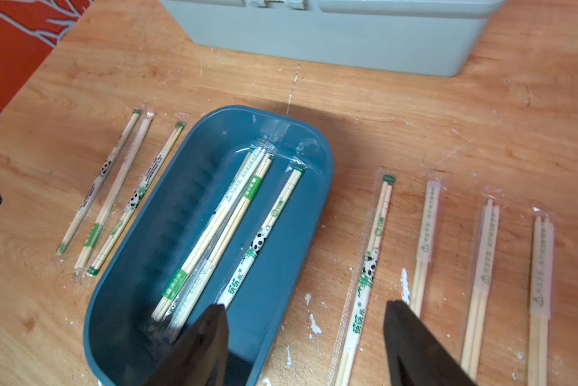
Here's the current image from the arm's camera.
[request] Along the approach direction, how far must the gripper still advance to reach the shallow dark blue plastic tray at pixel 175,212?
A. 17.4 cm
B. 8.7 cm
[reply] A.
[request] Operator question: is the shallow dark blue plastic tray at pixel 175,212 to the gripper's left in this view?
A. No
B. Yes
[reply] B.
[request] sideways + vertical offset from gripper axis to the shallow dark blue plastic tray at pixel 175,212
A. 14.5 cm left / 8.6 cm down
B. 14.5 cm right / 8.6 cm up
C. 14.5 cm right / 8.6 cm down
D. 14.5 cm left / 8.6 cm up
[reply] A.
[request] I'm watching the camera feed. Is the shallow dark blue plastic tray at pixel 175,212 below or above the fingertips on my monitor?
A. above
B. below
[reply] A.
